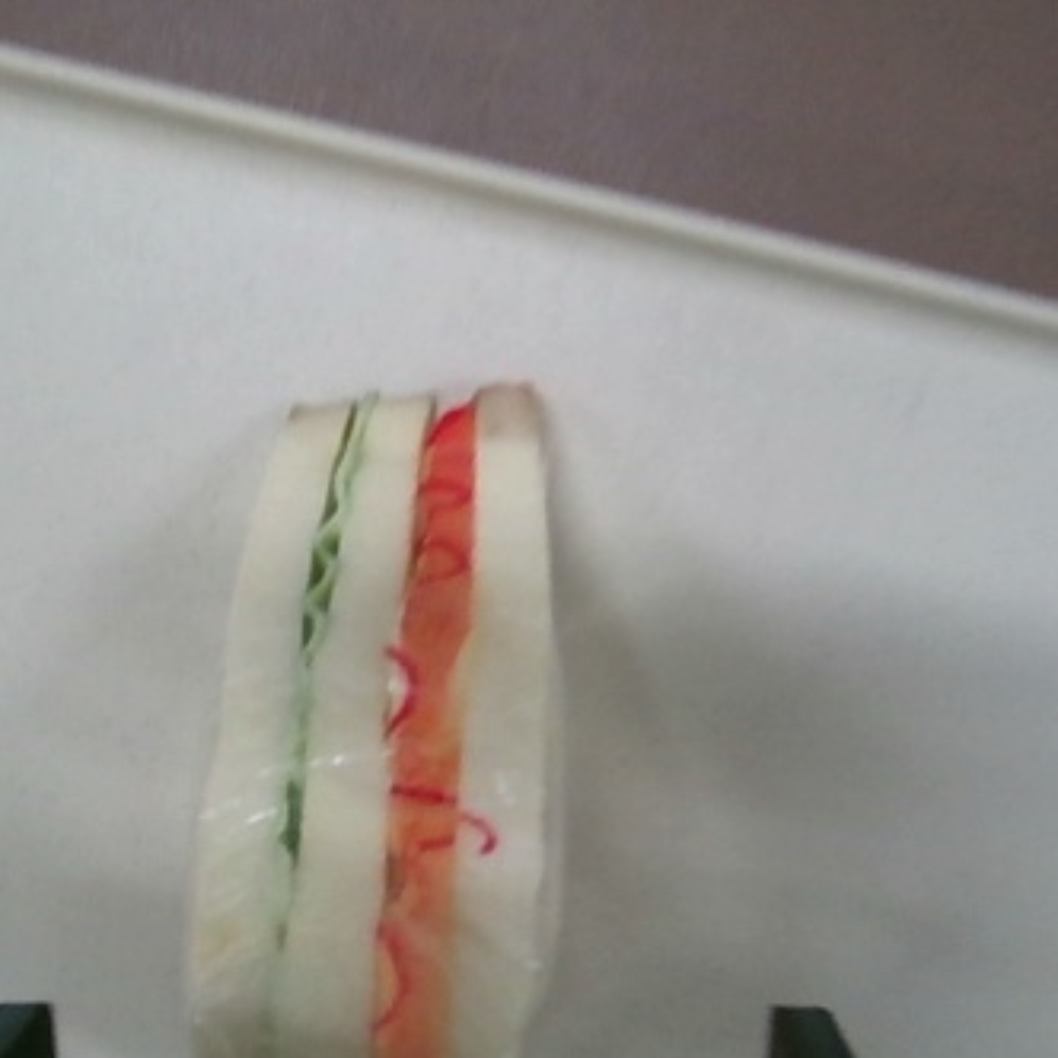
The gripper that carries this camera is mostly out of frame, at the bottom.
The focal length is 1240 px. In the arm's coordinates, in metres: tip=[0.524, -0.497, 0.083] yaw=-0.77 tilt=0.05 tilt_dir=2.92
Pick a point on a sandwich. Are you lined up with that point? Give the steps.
Sandwich: pixel (380, 871)
Where the gripper would land: (423, 1027)
Offset right in the picture ~ -0.007 m
Offset up in the picture ~ 0.017 m
Picture right, in the arm's axes = (cos(yaw), sin(yaw)) = (cos(-0.77), sin(-0.77)) = (0.718, -0.696)
Picture up, in the arm's axes = (-sin(yaw), cos(yaw)) = (0.696, 0.718)
Move = offset right * picture right + offset up * picture up = -0.007 * (0.718, -0.696) + 0.017 * (0.696, 0.718) = (0.007, 0.017) m
New position = tip + move = (0.524, -0.497) + (0.007, 0.017) = (0.531, -0.480) m
Length of the move = sqrt(0.007**2 + 0.017**2) = 0.018 m
Lined up (within 0.02 m)? 0.018 < 0.02, so yes
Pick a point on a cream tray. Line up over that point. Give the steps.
Cream tray: pixel (1018, 680)
Where the gripper would land: (423, 1027)
Offset right in the picture ~ 0.104 m
Offset up in the picture ~ 0.027 m
Picture right, in the arm's axes = (cos(yaw), sin(yaw)) = (cos(-0.77), sin(-0.77)) = (0.718, -0.696)
Picture up, in the arm's axes = (-sin(yaw), cos(yaw)) = (0.696, 0.718)
Move = offset right * picture right + offset up * picture up = 0.104 * (0.718, -0.696) + 0.027 * (0.696, 0.718) = (0.093, -0.053) m
New position = tip + move = (0.524, -0.497) + (0.093, -0.053) = (0.617, -0.550) m
Length of the move = sqrt(0.093**2 + (-0.053)**2) = 0.107 m
Lined up already (within 0.02 m)? 0.107 >= 0.02, so no
